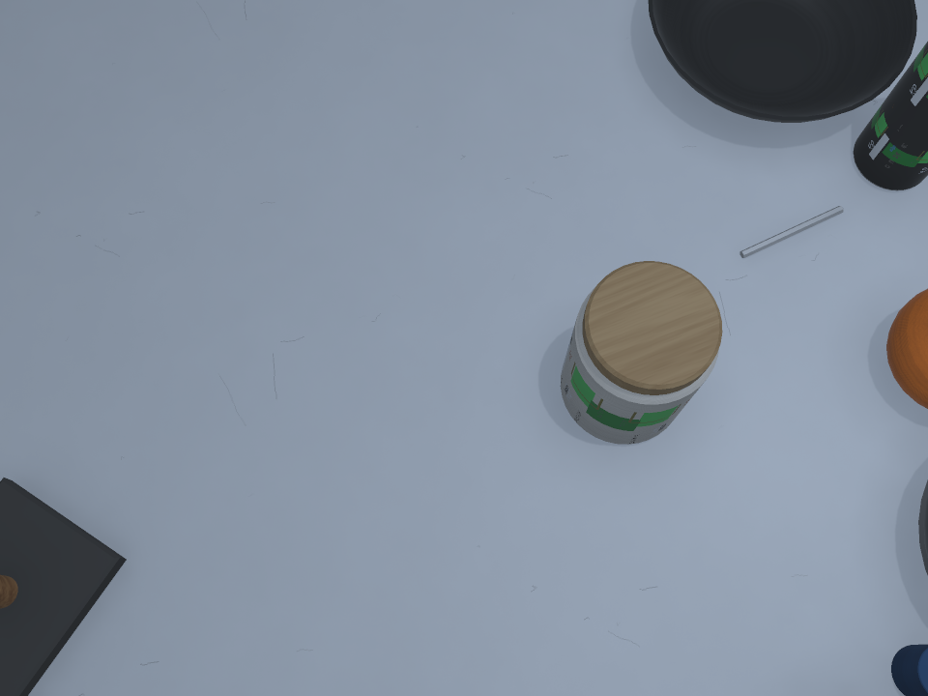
I'm checking: the jar located at column 639, row 351 further than 0.8 m from the camera? Reply YES or NO.
NO

I'm checking: the surface at column 865, row 453 further than 0.4 m from the camera? Reply YES or NO.
YES

I'm checking: the surface at column 922, row 395 further than 0.41 m from the camera? Reply YES or NO.
YES

